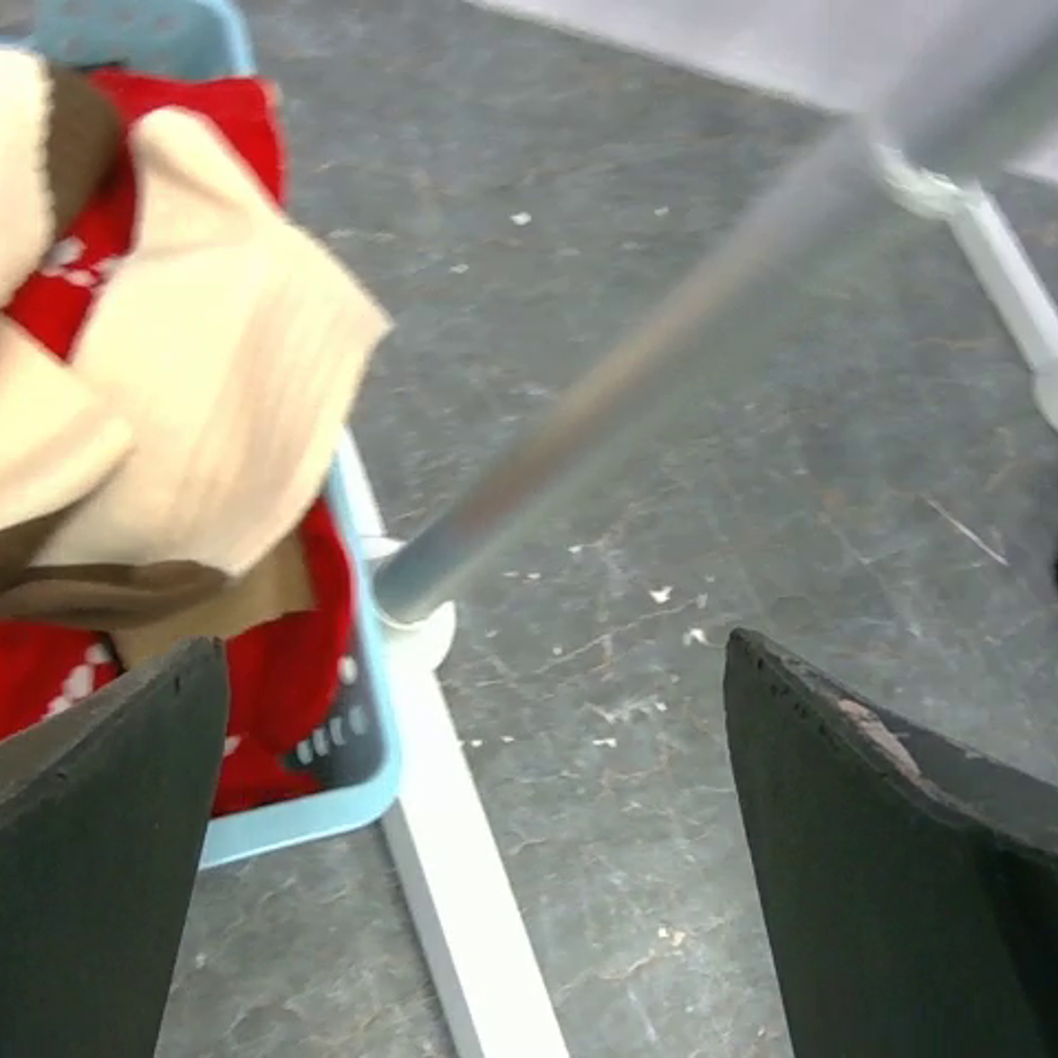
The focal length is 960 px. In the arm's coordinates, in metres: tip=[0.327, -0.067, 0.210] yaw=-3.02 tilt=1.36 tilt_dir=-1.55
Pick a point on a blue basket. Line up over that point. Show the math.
Blue basket: at (349, 761)
Where the gripper would land: (287, 789)
Gap right in the picture ~ 0.022 m
Gap up in the picture ~ 0.013 m
Picture right, in the arm's axes = (cos(yaw), sin(yaw)) = (cos(-3.02), sin(-3.02)) = (-0.993, -0.121)
Picture up, in the arm's axes = (-sin(yaw), cos(yaw)) = (0.121, -0.993)
Move = gap right * picture right + gap up * picture up = 0.022 * (-0.993, -0.121) + 0.013 * (0.121, -0.993) = (-0.020, -0.016) m
New position = tip + move = (0.327, -0.067) + (-0.020, -0.016) = (0.307, -0.083) m
Distance to move = sqrt((-0.020)**2 + (-0.016)**2) = 0.026 m
Lined up to begin with (within 0.02 m)? 0.026 >= 0.02, so no
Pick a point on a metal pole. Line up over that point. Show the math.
Metal pole: at (1037, 54)
Where the gripper would land: (287, 789)
Gap right in the picture ~ 0.051 m
Gap up in the picture ~ 0.068 m
Picture right, in the arm's axes = (cos(yaw), sin(yaw)) = (cos(-3.02), sin(-3.02)) = (-0.993, -0.121)
Picture up, in the arm's axes = (-sin(yaw), cos(yaw)) = (0.121, -0.993)
Move = gap right * picture right + gap up * picture up = 0.051 * (-0.993, -0.121) + 0.068 * (0.121, -0.993) = (-0.042, -0.074) m
New position = tip + move = (0.327, -0.067) + (-0.042, -0.074) = (0.285, -0.141) m
Distance to move = sqrt((-0.042)**2 + (-0.074)**2) = 0.085 m
Lined up to begin with (within 0.02 m)? 0.085 >= 0.02, so no
